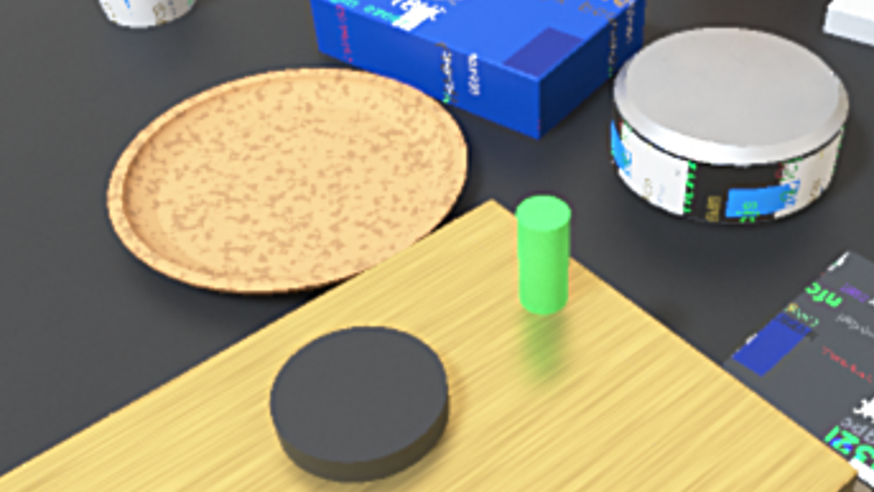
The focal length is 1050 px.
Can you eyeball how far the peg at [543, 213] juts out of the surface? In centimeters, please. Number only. 3
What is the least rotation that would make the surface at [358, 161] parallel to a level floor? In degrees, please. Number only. 0
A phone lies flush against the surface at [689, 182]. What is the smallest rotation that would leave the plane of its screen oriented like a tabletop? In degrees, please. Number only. 90
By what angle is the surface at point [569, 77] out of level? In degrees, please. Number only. 90
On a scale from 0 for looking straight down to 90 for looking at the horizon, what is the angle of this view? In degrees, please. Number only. 48
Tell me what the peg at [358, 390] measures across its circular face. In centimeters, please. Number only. 4
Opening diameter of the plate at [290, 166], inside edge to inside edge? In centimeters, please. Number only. 12
